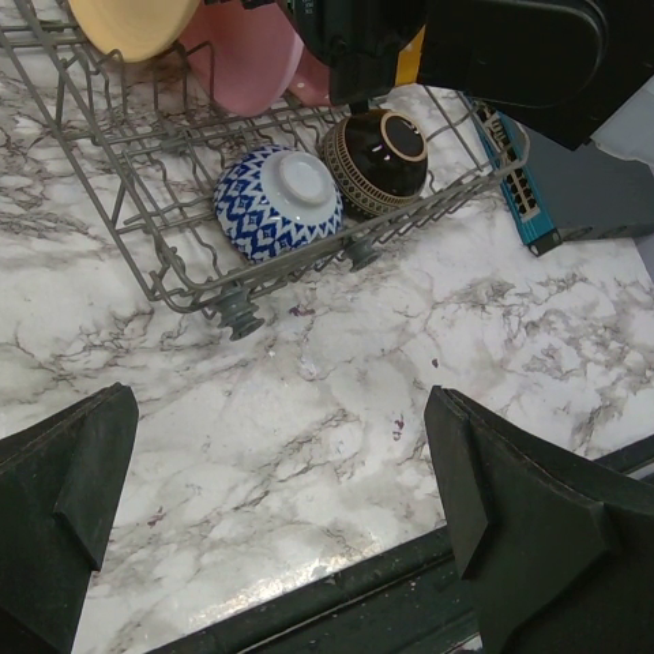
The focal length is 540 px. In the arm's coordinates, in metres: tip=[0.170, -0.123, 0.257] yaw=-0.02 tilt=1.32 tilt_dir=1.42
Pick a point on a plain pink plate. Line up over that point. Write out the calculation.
Plain pink plate: pixel (255, 44)
Where the gripper would land: (129, 496)
Error right in the image ≈ 0.040 m
Error up in the image ≈ 0.343 m
Image right, in the arm's axes = (cos(yaw), sin(yaw)) = (cos(-0.02), sin(-0.02)) = (1.000, -0.020)
Image up, in the arm's axes = (-sin(yaw), cos(yaw)) = (0.020, 1.000)
Move = error right × image right + error up × image up = 0.040 × (1.000, -0.020) + 0.343 × (0.020, 1.000) = (0.047, 0.342) m
Goal = tip + move = (0.170, -0.123) + (0.047, 0.342) = (0.217, 0.219) m
Length of the move = √(0.047² + 0.342²) = 0.345 m
Lined up before moving (within 0.02 m)? 0.345 ≥ 0.02, so no
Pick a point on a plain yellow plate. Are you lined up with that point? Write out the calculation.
Plain yellow plate: pixel (141, 27)
Where the gripper would land: (129, 496)
Error right in the image ≈ -0.047 m (measured in the arm's xy plane; from this camera angle, the point appears right of the landing spot)
Error up in the image ≈ 0.341 m
Image right, in the arm's axes = (cos(yaw), sin(yaw)) = (cos(-0.02), sin(-0.02)) = (1.000, -0.020)
Image up, in the arm's axes = (-sin(yaw), cos(yaw)) = (0.020, 1.000)
Move = error right × image right + error up × image up = -0.047 × (1.000, -0.020) + 0.341 × (0.020, 1.000) = (-0.040, 0.342) m
Goal = tip + move = (0.170, -0.123) + (-0.040, 0.342) = (0.130, 0.219) m
Length of the move = √((-0.040)² + 0.342²) = 0.344 m
Lined up (within 0.02 m)? 0.344 ≥ 0.02, so no
